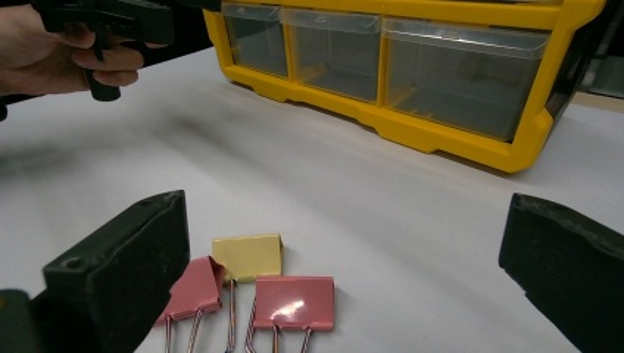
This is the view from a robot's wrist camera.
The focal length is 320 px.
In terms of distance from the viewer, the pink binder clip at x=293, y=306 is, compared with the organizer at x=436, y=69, closer.
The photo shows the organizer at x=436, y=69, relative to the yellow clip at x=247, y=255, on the right.
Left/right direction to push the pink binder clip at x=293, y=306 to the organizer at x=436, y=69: right.
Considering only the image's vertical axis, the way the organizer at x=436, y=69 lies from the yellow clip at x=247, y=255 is up.
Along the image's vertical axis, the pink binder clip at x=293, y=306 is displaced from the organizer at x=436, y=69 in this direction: down.
